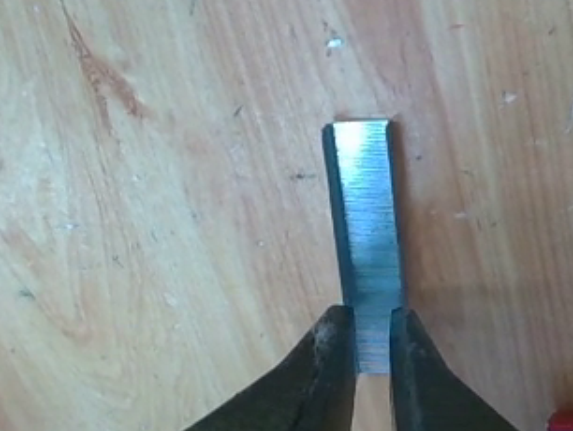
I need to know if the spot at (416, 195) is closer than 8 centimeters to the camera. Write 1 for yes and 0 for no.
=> 0
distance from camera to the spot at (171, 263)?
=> ~17.4 centimeters.
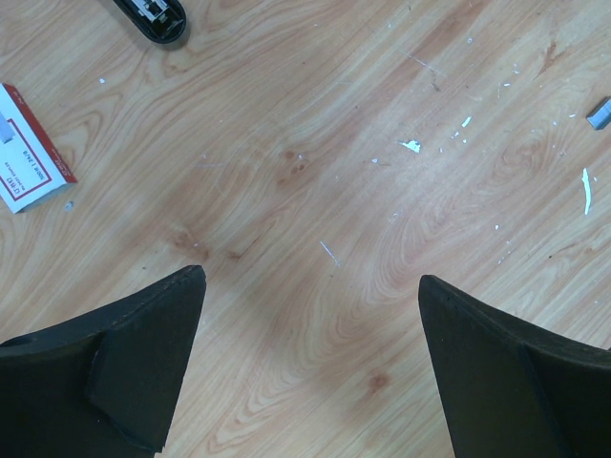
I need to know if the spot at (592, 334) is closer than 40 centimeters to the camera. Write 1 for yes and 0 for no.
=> 1
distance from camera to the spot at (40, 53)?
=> ~23.1 centimeters.
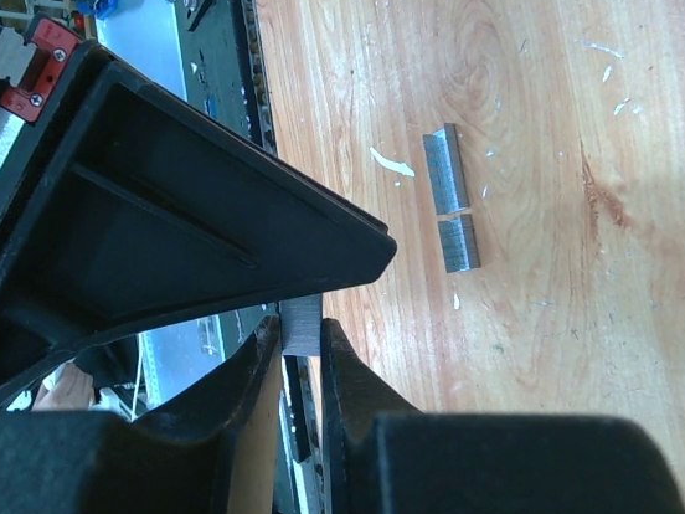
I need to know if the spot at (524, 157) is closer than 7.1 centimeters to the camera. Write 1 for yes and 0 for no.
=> 0
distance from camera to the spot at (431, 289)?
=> ~21.3 centimeters.
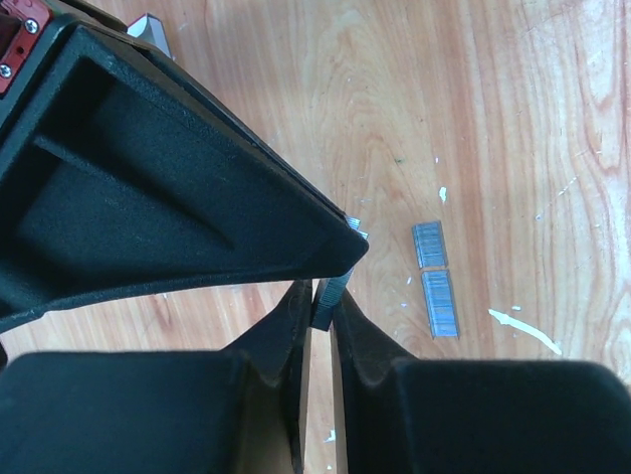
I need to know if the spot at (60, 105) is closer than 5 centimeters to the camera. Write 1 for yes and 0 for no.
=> 0
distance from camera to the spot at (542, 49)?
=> ~14.7 centimeters.
